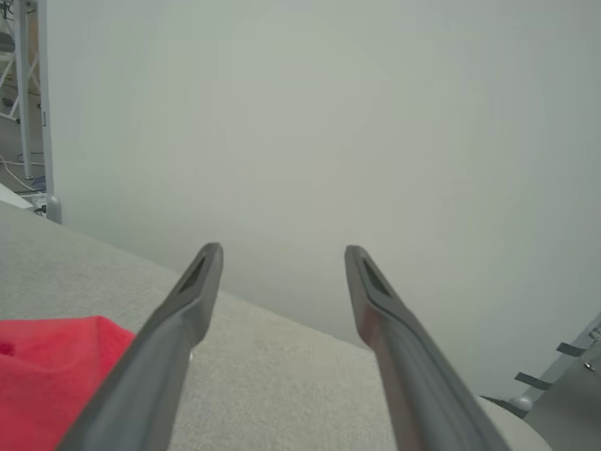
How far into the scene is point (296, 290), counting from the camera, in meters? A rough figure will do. 0.67 m
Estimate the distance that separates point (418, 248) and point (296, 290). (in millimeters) 261 mm
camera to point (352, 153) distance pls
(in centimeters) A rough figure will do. 54 cm
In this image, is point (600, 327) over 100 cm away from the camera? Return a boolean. False
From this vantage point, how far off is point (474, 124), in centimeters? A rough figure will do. 49 cm
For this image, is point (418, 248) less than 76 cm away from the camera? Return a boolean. True
